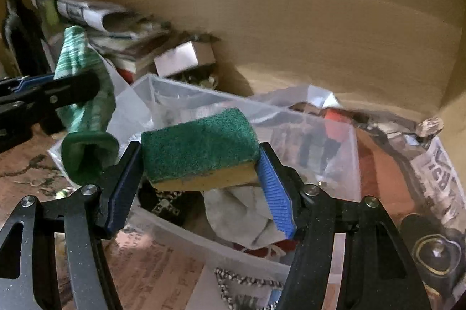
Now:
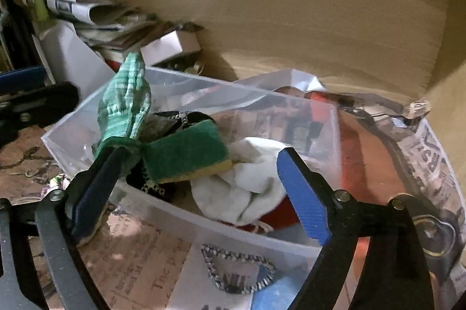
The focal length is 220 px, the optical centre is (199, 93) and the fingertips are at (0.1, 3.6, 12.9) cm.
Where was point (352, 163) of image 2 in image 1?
[366, 183]
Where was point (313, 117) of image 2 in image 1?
[328, 135]
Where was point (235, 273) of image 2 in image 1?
[247, 295]
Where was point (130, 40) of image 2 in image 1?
[144, 49]
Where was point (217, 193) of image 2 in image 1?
[232, 215]
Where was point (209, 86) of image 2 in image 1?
[224, 101]
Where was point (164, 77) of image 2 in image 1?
[178, 90]
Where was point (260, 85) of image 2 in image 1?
[276, 100]
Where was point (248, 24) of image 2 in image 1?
[265, 37]
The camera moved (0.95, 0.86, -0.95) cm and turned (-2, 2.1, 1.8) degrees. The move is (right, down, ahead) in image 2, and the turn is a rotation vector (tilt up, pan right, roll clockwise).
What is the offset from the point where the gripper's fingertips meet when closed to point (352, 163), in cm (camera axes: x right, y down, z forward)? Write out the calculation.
Match in image 1: (366, 183)
Lens distortion: too large to triangulate
Estimated depth ≈ 21.4 cm
Right of the camera ≈ 19.1 cm
Down from the camera ≈ 8.7 cm
From the fingertips = (right, down, depth) − fingertips = (19.1, 8.7, 21.4) − (0.1, 3.6, 12.9) = (19.0, 5.1, 8.5) cm
Between the fingers? no
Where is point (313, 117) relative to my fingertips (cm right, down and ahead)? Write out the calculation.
Match in image 1: (328, 135)
Lens distortion: too large to triangulate
Estimated depth ≈ 21.7 cm
Right of the camera ≈ 12.5 cm
Down from the camera ≈ 2.7 cm
From the fingertips = (right, down, depth) − fingertips = (12.5, 2.7, 21.7) − (0.1, 3.6, 12.9) = (12.4, -0.9, 8.8) cm
Between the fingers? no
